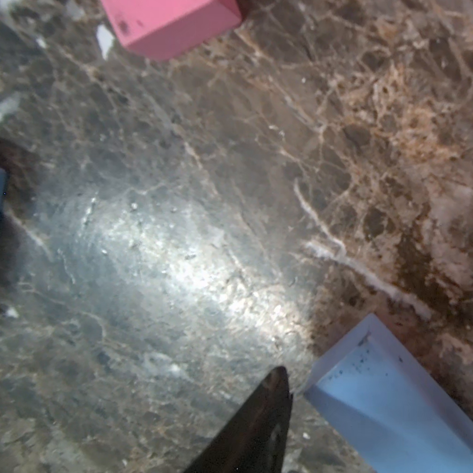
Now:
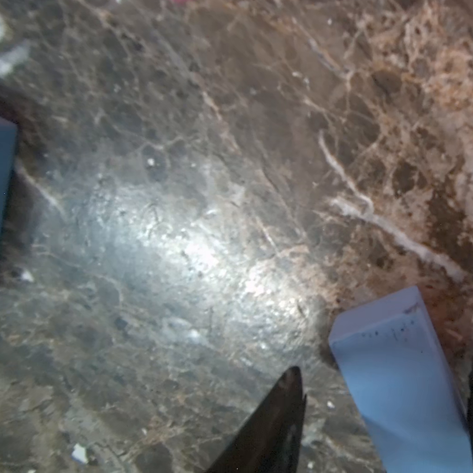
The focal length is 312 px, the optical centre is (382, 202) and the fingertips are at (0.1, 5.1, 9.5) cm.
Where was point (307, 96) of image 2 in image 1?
[283, 147]
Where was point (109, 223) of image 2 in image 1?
[93, 263]
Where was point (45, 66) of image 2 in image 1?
[34, 116]
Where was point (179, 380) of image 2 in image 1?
[160, 412]
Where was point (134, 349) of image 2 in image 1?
[116, 382]
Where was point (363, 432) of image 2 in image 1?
[337, 462]
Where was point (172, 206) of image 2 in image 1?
[154, 247]
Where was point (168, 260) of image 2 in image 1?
[149, 298]
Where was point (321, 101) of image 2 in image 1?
[296, 152]
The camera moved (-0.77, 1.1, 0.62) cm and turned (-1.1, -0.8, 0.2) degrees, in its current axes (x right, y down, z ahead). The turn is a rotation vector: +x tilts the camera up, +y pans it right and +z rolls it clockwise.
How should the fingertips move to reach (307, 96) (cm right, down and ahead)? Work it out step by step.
In image 1: (283, 147)
Lens distortion: small
Without the rotation = (283, 147) rotated by (1.1, 0.8, -0.2) degrees = (287, 141)
Disparity in y = 141 − 96 = 45 px
Pixels from centre = 141 − 202 = -61 px
Depth = (focal length × move down − pixels from centre × move ahead) ÷ disparity = (312 × 1.1 − (-61) × 0.62) ÷ 45 = (343.2 − (-37.82)) ÷ 45 = 381.02 ÷ 45 = 8.5 cm
Right of the camera ≈ -2.0 cm
Down from the camera ≈ -2.7 cm
From the fingertips = (right, down, depth) − fingertips = (-2.0, -2.7, 8.5) − (0.1, 5.1, 9.5) = (-2.1, -7.8, -1.0) cm
Between the fingers? no
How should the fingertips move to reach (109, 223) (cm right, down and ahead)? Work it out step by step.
In image 1: (93, 263)
Lens distortion: small, but non-square pixels can throw off triangulation
Depth by eye ≈ 10.1 cm
Right of the camera = (x − centre x) × depth ÷ focal length = (109 − 382) × 10.1 ÷ 312 = -8.8 cm
Down from the camera = (y − centre y) × depth ÷ focal length = (223 − 202) × 10.1 ÷ 312 = 0.7 cm
From the fingertips = (right, down, depth) − fingertips = (-8.8, 0.7, 10.1) − (0.1, 5.1, 9.5) = (-8.9, -4.4, 0.6) cm
Between the fingers? no
